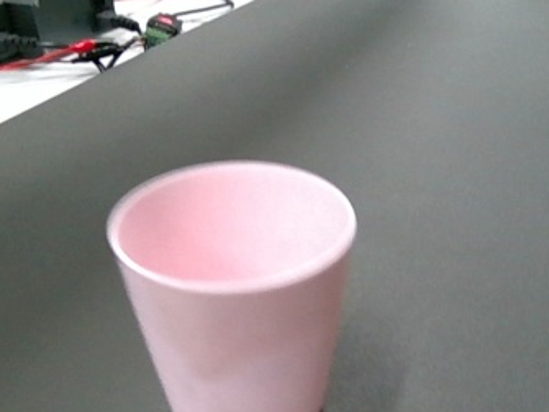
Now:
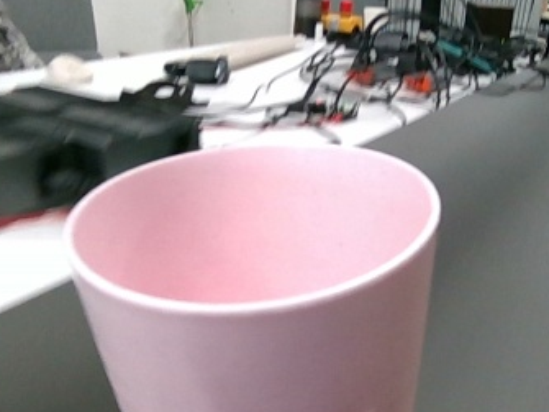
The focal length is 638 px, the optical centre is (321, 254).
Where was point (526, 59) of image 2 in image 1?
out of view
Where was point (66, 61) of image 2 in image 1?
out of view
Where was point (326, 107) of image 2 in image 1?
out of view
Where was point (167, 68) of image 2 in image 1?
out of view
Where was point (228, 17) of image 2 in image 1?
out of view
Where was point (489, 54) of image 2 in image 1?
out of view
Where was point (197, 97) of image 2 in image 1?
out of view
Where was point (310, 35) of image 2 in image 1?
out of view
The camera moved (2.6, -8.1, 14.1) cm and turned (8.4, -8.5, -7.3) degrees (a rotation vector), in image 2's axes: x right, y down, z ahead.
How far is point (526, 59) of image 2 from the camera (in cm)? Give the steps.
In image 1: out of view, so can't triangulate
Estimated depth ≈ 145.6 cm
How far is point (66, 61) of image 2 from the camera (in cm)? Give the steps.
In image 1: out of view, so can't triangulate
Estimated depth ≈ 105.1 cm
